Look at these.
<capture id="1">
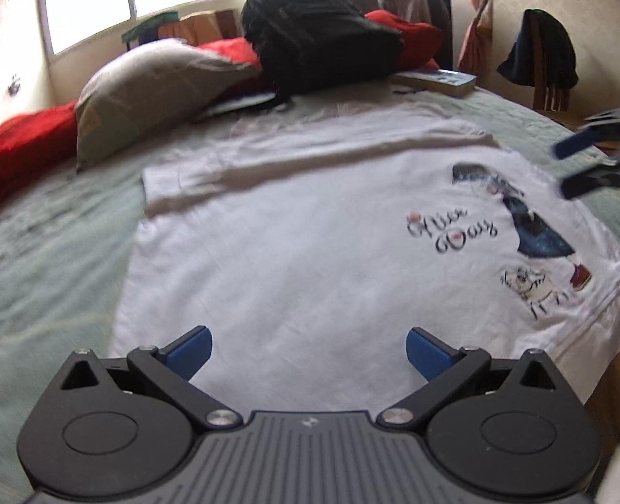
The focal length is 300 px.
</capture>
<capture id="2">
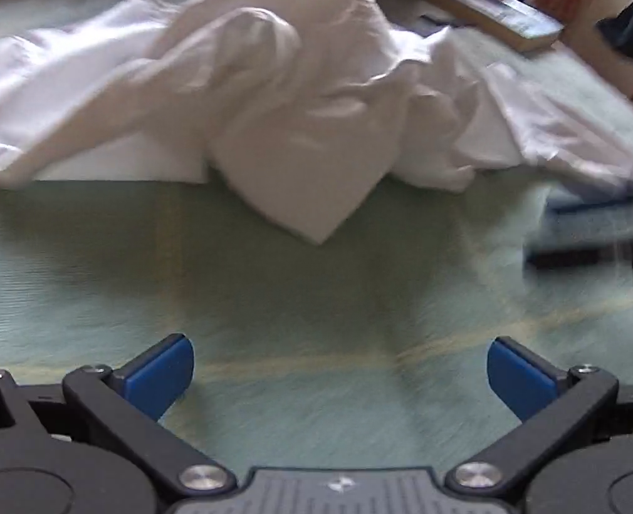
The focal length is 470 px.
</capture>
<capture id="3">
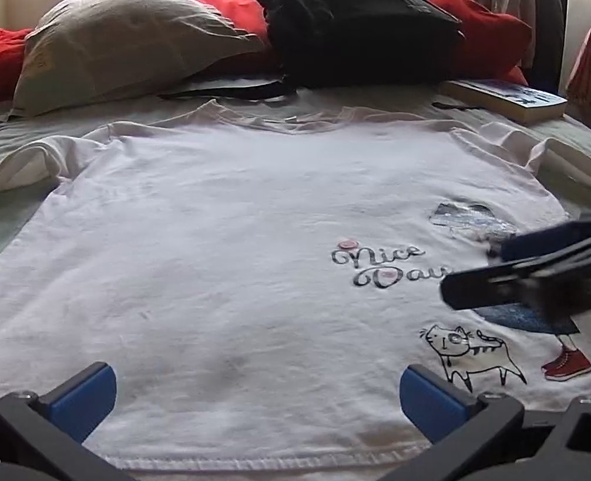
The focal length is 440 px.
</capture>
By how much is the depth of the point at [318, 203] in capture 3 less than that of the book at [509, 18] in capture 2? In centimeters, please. 29.3 cm.
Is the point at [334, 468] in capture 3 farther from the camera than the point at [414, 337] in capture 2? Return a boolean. False
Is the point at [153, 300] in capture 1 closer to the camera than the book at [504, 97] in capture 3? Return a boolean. True
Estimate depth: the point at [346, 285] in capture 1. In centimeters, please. 18.6 cm.
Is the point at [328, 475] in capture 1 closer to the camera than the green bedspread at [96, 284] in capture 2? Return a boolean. True
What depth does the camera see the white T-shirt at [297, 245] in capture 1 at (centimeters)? 21.7 cm.
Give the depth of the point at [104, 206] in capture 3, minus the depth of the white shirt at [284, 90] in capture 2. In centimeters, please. 12.1 cm.
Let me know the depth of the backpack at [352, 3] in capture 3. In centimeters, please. 64.0 cm.
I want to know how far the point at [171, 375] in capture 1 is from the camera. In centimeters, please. 7.5 cm.
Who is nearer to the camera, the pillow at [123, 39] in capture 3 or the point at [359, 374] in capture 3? The point at [359, 374] in capture 3.
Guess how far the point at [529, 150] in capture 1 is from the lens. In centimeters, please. 34.5 cm.
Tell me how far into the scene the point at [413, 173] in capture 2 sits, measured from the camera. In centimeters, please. 23.9 cm.
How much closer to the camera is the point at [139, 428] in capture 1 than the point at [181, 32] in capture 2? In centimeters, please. 16.0 cm.
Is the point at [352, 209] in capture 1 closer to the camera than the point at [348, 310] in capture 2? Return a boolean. False
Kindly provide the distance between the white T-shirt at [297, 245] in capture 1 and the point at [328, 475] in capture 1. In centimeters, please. 18.1 cm.
